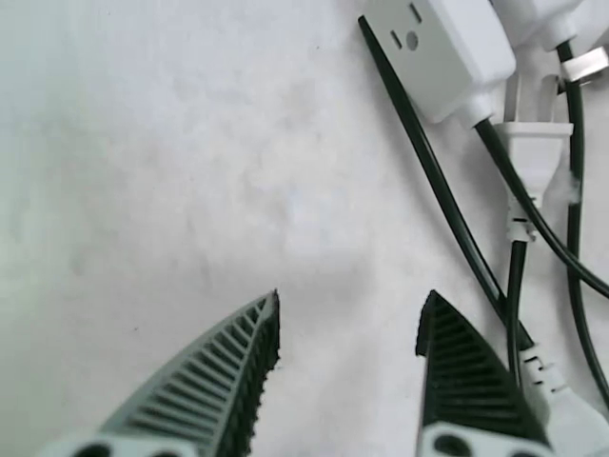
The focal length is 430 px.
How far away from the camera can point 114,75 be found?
0.490 ft

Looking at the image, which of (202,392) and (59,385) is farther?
(59,385)

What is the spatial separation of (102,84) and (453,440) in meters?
0.147

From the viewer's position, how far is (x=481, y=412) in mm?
86

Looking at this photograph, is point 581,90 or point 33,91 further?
point 33,91

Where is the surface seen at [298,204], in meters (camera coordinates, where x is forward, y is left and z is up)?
(0.142, -0.001, 0.006)

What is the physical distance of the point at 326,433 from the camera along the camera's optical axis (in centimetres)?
14.3

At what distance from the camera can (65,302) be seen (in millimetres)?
153

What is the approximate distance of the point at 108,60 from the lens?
0.150 m

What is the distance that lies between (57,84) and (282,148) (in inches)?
3.27

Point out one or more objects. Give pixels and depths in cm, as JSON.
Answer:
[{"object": "white outlet socket", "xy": [442, 48], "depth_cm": 11.6}, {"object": "loose plug", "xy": [533, 143], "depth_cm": 12.5}]

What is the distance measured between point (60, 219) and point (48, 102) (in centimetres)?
4.1

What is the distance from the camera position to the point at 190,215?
0.481 ft

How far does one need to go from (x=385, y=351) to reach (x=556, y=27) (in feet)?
0.356

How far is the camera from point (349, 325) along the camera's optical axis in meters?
0.141

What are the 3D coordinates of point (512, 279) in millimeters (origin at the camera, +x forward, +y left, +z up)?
(130, -65, -17)

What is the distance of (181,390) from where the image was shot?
9.0cm

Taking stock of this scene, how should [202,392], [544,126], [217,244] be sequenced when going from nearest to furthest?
[202,392] → [544,126] → [217,244]
